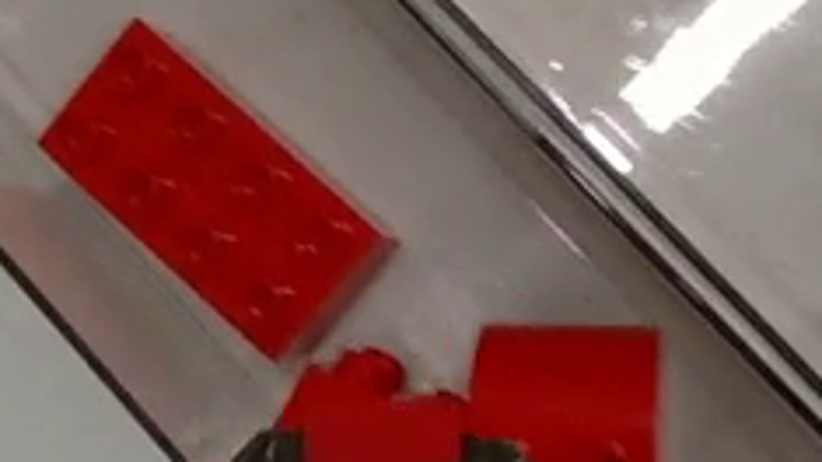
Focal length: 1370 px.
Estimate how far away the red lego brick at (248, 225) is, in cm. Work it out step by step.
Actual size ≈ 6.5 cm
Endpoints: (89, 78), (338, 308)
Apparent size = √((338 - 89)² + (308 - 78)²) = 339 px
Distance = focal length · actual size / apparent size = 1370 · 6.5 / 339 = 26.3 cm
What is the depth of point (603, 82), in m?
0.262
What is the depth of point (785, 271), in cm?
25.7
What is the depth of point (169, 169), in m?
0.256
